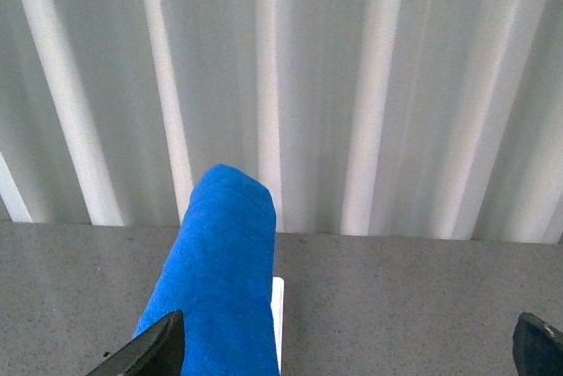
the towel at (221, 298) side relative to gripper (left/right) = left
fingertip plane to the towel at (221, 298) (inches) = 6
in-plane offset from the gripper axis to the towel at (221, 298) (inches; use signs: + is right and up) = (-3, -5)
